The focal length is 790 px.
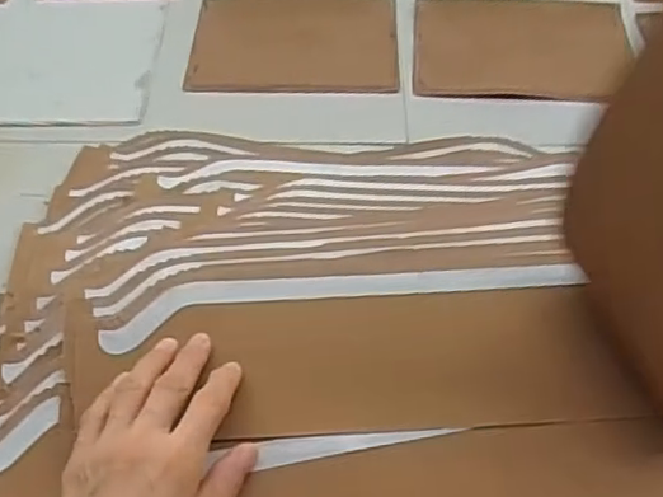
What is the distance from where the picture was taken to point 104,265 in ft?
1.619

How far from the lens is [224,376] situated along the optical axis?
1.403 feet

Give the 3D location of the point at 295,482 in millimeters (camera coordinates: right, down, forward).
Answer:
(-20, 127, 423)

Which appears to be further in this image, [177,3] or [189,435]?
[177,3]

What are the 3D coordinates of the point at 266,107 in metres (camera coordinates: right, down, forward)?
(-0.057, -0.119, 0.678)

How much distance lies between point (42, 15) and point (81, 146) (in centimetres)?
21.7

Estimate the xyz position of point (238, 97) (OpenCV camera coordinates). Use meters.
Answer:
(-0.082, -0.129, 0.687)

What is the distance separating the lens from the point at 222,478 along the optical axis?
0.397 meters

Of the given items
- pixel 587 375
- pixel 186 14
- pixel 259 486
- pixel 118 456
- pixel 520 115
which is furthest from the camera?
pixel 186 14

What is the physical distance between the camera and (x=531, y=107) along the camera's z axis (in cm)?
64.7

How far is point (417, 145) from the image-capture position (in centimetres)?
63.3

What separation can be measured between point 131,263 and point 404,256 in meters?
0.172

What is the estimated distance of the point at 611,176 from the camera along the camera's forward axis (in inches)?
17.45

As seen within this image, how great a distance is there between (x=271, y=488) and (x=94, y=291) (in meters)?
0.161

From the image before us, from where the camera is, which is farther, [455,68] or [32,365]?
[455,68]

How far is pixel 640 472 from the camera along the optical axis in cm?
42.3

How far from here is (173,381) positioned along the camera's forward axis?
41.2 centimetres

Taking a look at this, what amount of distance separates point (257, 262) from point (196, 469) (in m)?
0.164

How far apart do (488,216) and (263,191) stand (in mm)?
159

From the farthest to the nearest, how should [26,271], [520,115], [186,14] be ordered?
[186,14], [520,115], [26,271]

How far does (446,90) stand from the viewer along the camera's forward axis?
67.9cm

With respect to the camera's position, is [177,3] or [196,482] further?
[177,3]

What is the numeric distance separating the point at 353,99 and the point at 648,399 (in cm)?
35.5
